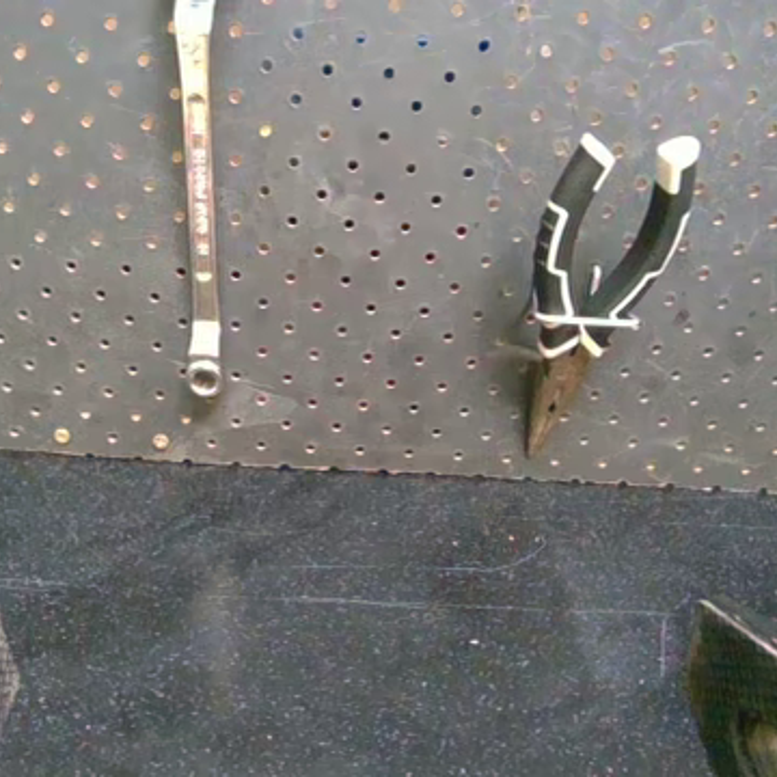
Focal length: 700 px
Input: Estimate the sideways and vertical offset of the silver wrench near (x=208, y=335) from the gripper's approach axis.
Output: 6.6 centimetres to the left, 4.8 centimetres down
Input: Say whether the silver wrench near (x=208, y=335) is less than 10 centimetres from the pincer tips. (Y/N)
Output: N
